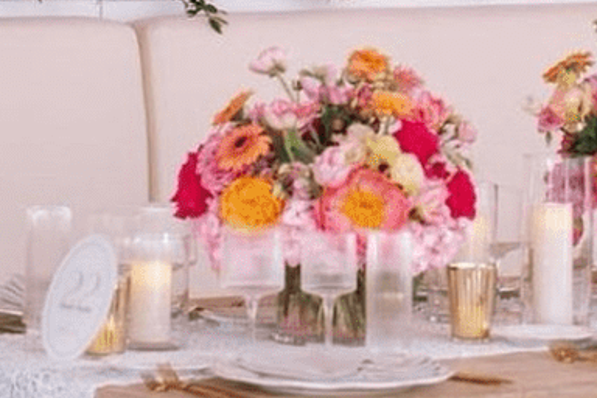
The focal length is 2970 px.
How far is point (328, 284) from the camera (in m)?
3.562
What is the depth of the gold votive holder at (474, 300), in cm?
373.6
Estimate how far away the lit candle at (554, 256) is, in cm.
383.6
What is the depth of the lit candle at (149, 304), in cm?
362.3
